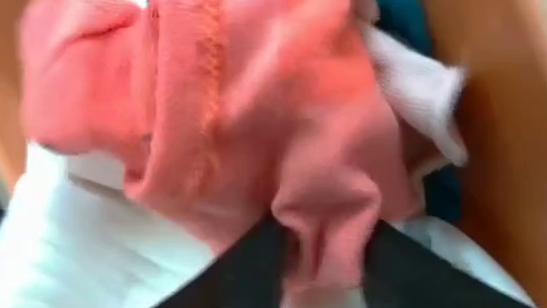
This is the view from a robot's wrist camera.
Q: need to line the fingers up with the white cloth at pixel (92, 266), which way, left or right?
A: left
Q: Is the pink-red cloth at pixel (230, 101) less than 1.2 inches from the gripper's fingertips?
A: nope
